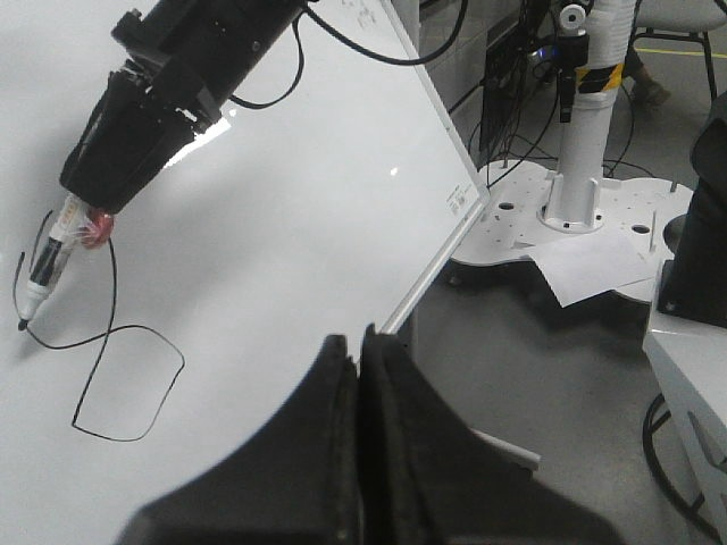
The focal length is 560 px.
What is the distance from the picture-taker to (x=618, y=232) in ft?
6.651

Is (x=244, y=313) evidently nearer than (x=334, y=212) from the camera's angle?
Yes

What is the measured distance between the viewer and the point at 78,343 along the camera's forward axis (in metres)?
0.372

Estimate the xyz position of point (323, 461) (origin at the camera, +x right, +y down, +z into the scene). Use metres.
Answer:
(-0.005, 0.029, 0.074)

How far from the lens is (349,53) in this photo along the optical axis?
646 millimetres

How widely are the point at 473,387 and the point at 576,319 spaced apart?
479 millimetres

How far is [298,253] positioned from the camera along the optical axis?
52.3cm

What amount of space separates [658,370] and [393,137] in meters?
0.371

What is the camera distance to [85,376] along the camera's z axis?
371 mm

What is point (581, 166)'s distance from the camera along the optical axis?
1890mm

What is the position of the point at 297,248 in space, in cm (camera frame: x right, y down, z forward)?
(-6.3, 0.1, 52.4)

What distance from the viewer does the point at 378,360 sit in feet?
0.368

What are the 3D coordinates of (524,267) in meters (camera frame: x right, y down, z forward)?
(0.596, 0.075, 2.080)

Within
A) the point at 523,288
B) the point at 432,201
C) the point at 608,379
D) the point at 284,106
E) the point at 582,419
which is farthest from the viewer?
the point at 523,288

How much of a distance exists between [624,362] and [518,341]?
0.987 ft

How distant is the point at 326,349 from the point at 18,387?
30.9 centimetres

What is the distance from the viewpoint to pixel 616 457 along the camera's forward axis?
54.04 inches

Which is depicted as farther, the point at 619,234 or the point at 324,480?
the point at 619,234

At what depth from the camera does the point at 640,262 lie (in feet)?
6.165

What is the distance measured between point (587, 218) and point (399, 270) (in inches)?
63.53

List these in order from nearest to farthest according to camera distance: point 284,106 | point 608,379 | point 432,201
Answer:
point 284,106
point 432,201
point 608,379

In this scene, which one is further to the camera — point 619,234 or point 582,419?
point 619,234

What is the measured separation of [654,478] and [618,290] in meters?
0.629
